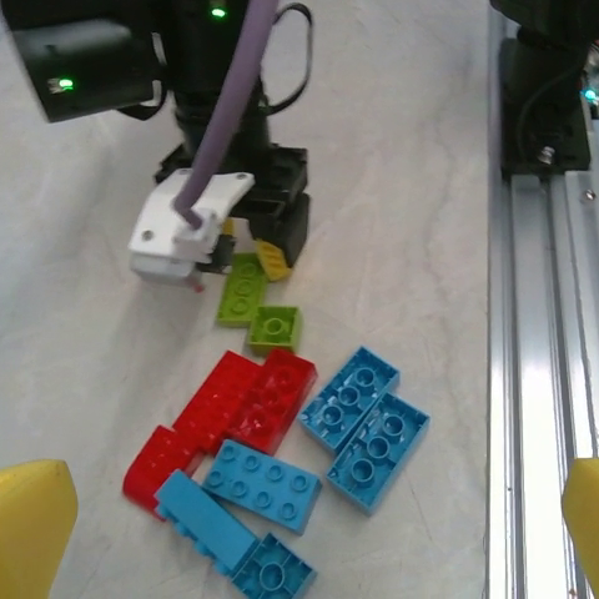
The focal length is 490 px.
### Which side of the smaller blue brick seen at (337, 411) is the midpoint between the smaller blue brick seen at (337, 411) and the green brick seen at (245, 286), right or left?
left

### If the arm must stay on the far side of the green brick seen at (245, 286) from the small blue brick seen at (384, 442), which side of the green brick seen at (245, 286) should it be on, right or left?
left

